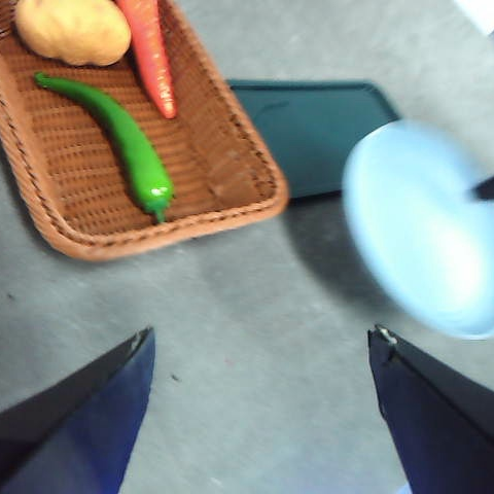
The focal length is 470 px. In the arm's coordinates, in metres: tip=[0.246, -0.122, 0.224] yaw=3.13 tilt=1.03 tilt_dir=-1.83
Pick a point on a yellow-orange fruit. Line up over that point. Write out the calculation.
Yellow-orange fruit: at (72, 29)
Spot straight below the gripper: (136, 478)
Gap right in the picture: about -0.114 m
Gap up in the picture: about 0.319 m
Picture right, in the arm's axes = (cos(yaw), sin(yaw)) = (cos(3.13), sin(3.13)) = (-1.000, 0.012)
Picture up, in the arm's axes = (-sin(yaw), cos(yaw)) = (-0.012, -1.000)
Move = gap right * picture right + gap up * picture up = -0.114 * (-1.000, 0.012) + 0.319 * (-0.012, -1.000) = (0.110, -0.320) m
New position = tip + move = (0.246, -0.122) + (0.110, -0.320) = (0.356, -0.442) m
Length of the move = sqrt(0.110^2 + (-0.320)^2) = 0.338 m
Lined up already (within 0.02 m)? 0.338 >= 0.02, so no
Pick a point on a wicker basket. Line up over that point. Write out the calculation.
Wicker basket: at (237, 185)
Spot straight below the gripper: (136, 478)
Gap right in the picture: about 0.044 m
Gap up in the picture: about 0.228 m
Picture right, in the arm's axes = (cos(yaw), sin(yaw)) = (cos(3.13), sin(3.13)) = (-1.000, 0.012)
Picture up, in the arm's axes = (-sin(yaw), cos(yaw)) = (-0.012, -1.000)
Move = gap right * picture right + gap up * picture up = 0.044 * (-1.000, 0.012) + 0.228 * (-0.012, -1.000) = (-0.047, -0.227) m
New position = tip + move = (0.246, -0.122) + (-0.047, -0.227) = (0.199, -0.349) m
Length of the move = sqrt((-0.047)^2 + (-0.227)^2) = 0.232 m
Lined up already (within 0.02 m)? 0.232 >= 0.02, so no
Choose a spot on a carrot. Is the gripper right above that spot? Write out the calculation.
Carrot: at (148, 53)
Spot straight below the gripper: (136, 478)
Gap right in the picture: about -0.052 m (measured in the arm's xy plane; from this camera angle, the point appears right of the landing spot)
Gap up in the picture: about 0.339 m
Picture right, in the arm's axes = (cos(yaw), sin(yaw)) = (cos(3.13), sin(3.13)) = (-1.000, 0.012)
Picture up, in the arm's axes = (-sin(yaw), cos(yaw)) = (-0.012, -1.000)
Move = gap right * picture right + gap up * picture up = -0.052 * (-1.000, 0.012) + 0.339 * (-0.012, -1.000) = (0.048, -0.340) m
New position = tip + move = (0.246, -0.122) + (0.048, -0.340) = (0.294, -0.462) m
Length of the move = sqrt(0.048^2 + (-0.340)^2) = 0.343 m
Lined up (within 0.02 m)? 0.343 >= 0.02, so no
